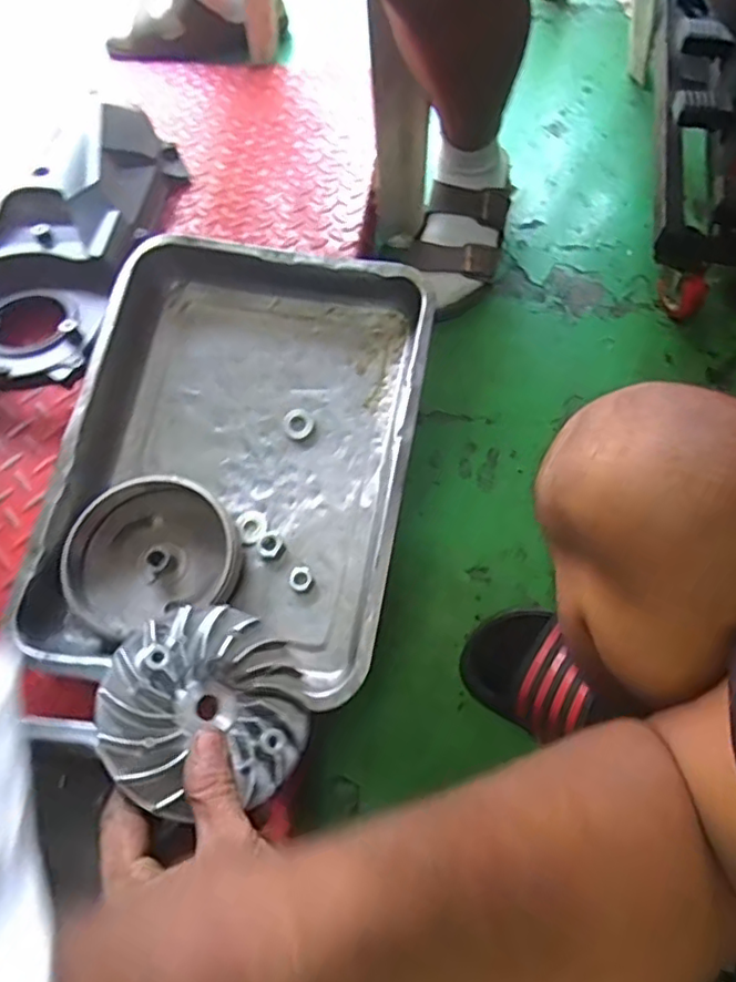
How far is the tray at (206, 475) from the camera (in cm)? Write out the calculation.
Opposite edges: (180, 236), (96, 681)
Actual span: about 39.3 cm
Span in pixels = sqrt((180 - 96)^2 + (681 - 236)^2) = 453 px
Focal length: about 660 px
Distance = focal length * actual span / span in pixels = 660 * 39.3 / 453 = 57.3 cm
